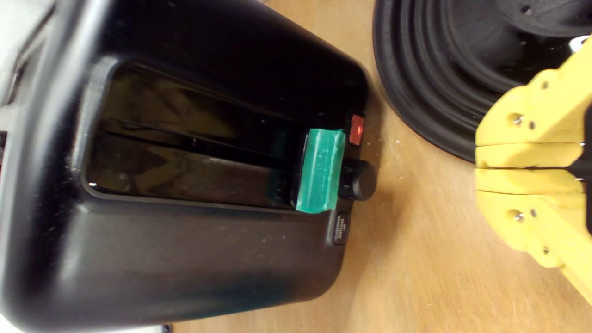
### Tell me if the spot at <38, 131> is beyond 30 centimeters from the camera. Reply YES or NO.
NO.

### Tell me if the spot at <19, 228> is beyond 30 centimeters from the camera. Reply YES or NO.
NO.

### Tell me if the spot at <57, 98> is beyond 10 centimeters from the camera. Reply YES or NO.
YES.

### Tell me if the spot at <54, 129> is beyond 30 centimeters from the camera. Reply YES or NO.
NO.

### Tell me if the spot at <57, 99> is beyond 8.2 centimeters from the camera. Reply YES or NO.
YES.

